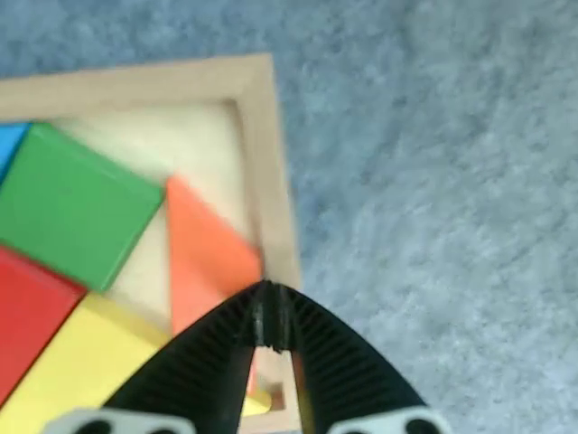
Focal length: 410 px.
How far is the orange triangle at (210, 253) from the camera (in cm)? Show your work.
Physical size ≈ 2.5 cm
Opposite edges: (169, 255), (259, 252)
Size in pixels = √((259 − 169)² + (255 − 252)²) = 90 px
Distance from the camera = focal length × physical size ÷ size in pixels = 410 × 2.5 ÷ 90 = 11.4 cm
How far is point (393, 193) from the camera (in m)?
0.120
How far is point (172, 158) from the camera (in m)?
0.111
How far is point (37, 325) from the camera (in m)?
0.118
